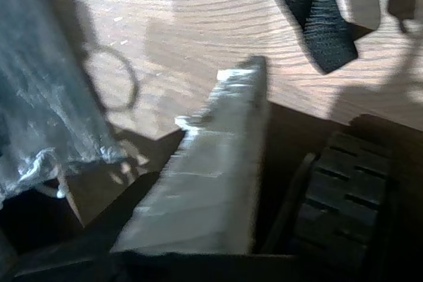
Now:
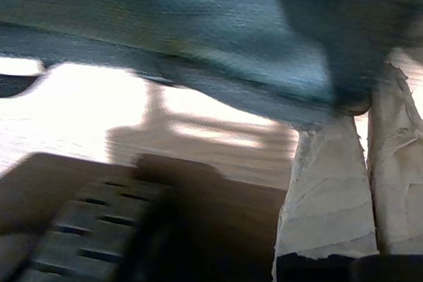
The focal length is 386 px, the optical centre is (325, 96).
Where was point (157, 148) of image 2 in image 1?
[384, 111]
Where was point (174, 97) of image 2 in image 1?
out of view
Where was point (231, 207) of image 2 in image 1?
out of view
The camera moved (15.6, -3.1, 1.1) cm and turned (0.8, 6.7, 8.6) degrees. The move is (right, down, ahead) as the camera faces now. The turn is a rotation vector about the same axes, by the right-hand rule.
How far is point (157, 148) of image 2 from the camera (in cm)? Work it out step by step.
Same point in image 1: (384, 111)
Lens distortion: small
Without the rotation = (384, 111) rotated by (-0.8, -6.7, -8.6) degrees = (341, 111)
Disparity in x = 341 - 157 = 184 px
Pixels from centre = 341 - 325 = 16 px
Depth = (focal length × move right - pixels from centre × move ahead) / disparity = (386 × 15.6 - 16 × 1.1) / 184 = (6021.6 - 17.6) / 184 = 6004 / 184 = 32.6 cm
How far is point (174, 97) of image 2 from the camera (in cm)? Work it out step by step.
Same point in image 1: out of view, so can't triangulate
Depth ≈ 29.4 cm
